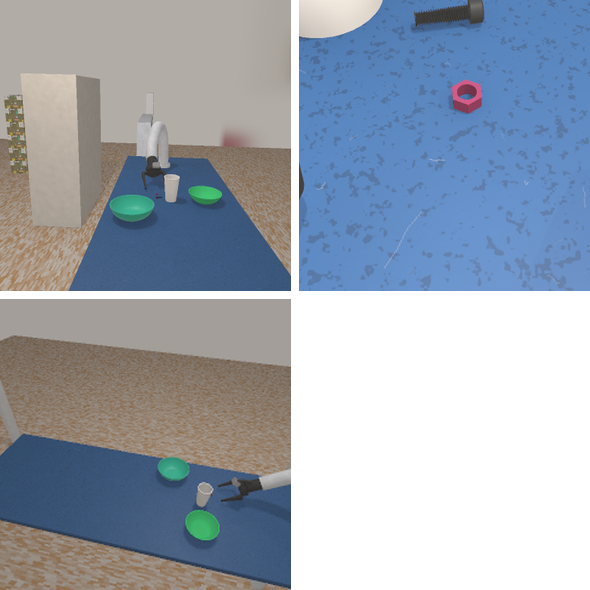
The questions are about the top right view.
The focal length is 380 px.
farther item, point (487, 18) vs point (529, 163) - Point (487, 18)
shallower of point (485, 37) and point (564, 190) - Point (564, 190)
the bolt at (453, 14) depth - 0.15 metres
distance from camera to point (576, 252) - 0.10 metres
the nut at (467, 90) z distance from camera - 0.13 metres
point (307, 77) depth - 0.14 metres
point (403, 76) observed depth - 0.14 metres
Euclidean the nut at (467, 90)–the bolt at (453, 14) - 0.04 metres
